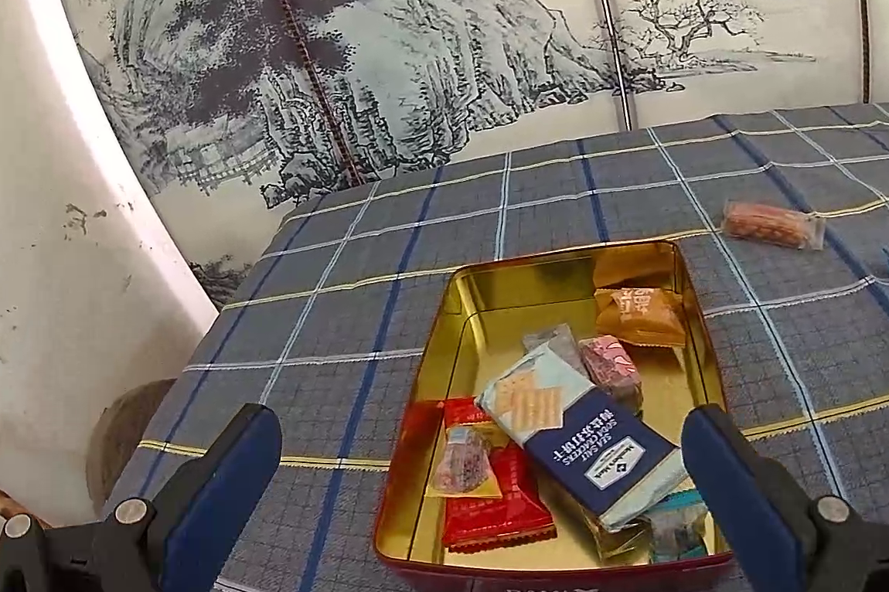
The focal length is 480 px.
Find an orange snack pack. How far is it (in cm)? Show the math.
Position in the image: (641, 316)
Opposite edges: (640, 287), (640, 345)
Apparent size = 345 - 287 = 58 px
Real size ≈ 3.9 cm
Distance from the camera = focal length * real size / apparent size = 480 * 3.9 / 58 = 32.3 cm
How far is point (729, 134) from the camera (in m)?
0.566
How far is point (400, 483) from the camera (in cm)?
24.3
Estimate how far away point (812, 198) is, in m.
0.403
